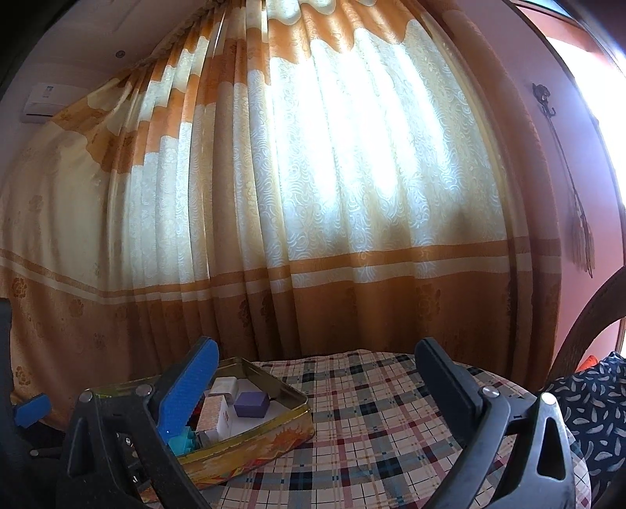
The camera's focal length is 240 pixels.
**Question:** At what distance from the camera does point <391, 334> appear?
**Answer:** 51.9 cm.

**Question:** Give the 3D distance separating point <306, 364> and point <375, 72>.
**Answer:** 71.9 cm.

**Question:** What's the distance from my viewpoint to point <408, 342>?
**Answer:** 51.5 cm.

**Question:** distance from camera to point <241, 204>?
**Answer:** 64.7 cm.

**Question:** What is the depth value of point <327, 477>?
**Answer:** 16.3 cm.

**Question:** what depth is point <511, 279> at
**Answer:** 37.1 cm.

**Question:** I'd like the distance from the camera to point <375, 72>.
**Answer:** 46.2 cm.

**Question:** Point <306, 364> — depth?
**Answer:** 41.9 cm.

